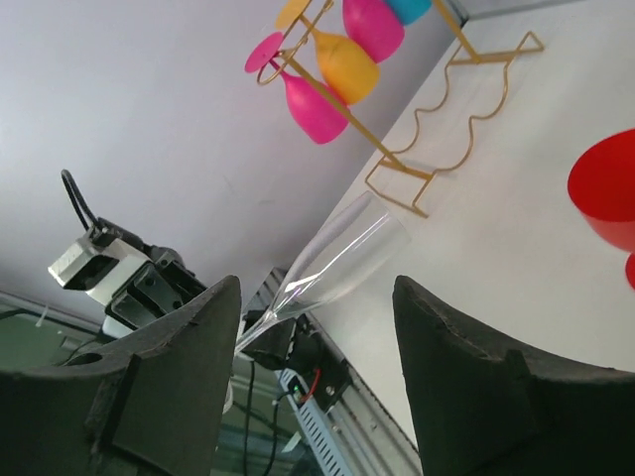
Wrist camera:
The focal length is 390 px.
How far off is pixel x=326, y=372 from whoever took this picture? about 63.7 centimeters
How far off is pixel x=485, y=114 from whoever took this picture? about 66.3 centimeters
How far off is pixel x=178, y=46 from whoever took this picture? about 70.4 centimeters
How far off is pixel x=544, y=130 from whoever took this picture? about 55.9 centimeters
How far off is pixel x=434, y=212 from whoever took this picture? about 64.2 centimeters
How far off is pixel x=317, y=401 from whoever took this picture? about 62.3 centimeters
